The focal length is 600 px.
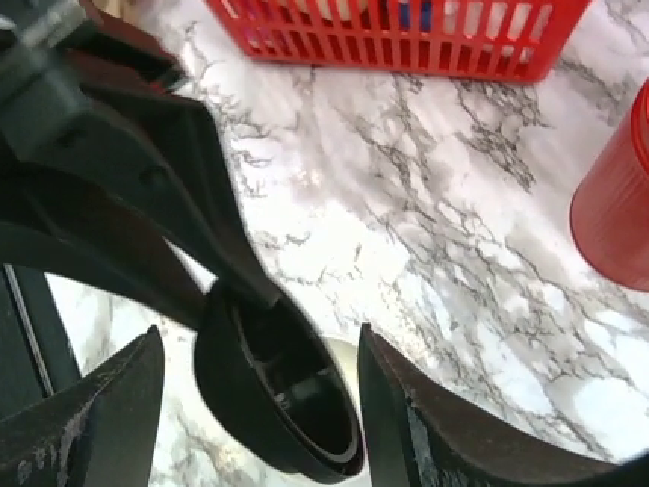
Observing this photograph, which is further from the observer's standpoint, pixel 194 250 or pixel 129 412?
pixel 194 250

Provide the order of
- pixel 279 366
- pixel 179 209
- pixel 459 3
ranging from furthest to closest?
pixel 459 3, pixel 279 366, pixel 179 209

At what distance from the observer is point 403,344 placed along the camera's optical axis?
43.7 centimetres

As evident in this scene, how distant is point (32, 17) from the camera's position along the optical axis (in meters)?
0.14

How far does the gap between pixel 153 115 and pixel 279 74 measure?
1.242 feet

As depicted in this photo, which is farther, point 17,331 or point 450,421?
point 17,331

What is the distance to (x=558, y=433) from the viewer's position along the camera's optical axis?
1.323ft

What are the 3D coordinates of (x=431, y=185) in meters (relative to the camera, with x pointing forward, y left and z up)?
(0.475, -0.083, 0.045)

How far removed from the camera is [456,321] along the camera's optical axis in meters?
0.44

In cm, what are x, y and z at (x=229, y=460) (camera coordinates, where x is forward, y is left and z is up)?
(42.6, 7.0, -16.0)

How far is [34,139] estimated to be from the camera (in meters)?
0.14

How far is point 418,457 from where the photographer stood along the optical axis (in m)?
0.09

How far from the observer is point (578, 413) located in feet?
1.33

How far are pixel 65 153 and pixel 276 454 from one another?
12.0 cm

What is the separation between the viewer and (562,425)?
15.92 inches

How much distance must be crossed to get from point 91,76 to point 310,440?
13.3 cm

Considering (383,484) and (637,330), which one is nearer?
(383,484)

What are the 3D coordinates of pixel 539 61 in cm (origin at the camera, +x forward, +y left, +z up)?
(44.8, -15.6, 13.2)

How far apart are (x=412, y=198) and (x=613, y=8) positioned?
0.754 feet

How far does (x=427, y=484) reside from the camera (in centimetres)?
8.1

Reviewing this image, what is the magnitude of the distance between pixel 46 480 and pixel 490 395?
15.10 inches

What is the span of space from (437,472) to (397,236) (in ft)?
1.29

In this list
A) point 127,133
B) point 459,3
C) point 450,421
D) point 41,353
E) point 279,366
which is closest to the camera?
point 450,421
